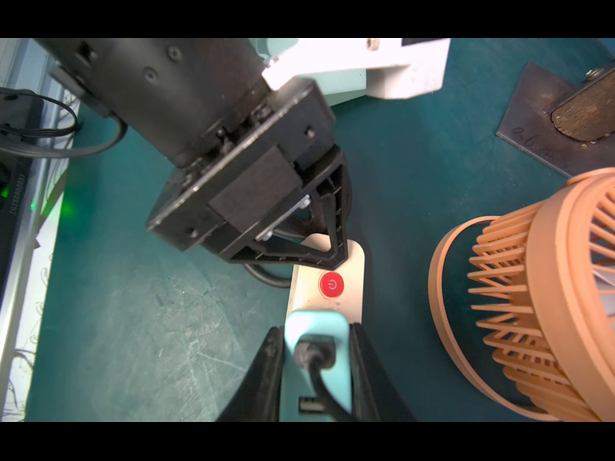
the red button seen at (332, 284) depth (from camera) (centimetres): 14
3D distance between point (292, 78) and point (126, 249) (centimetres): 18
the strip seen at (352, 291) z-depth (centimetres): 14
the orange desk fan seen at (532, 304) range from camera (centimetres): 12
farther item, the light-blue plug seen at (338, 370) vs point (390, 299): point (390, 299)
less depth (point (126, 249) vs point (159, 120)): point (159, 120)
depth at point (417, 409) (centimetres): 15
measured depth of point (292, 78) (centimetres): 8
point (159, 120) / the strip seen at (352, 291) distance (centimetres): 13
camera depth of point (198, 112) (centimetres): 8
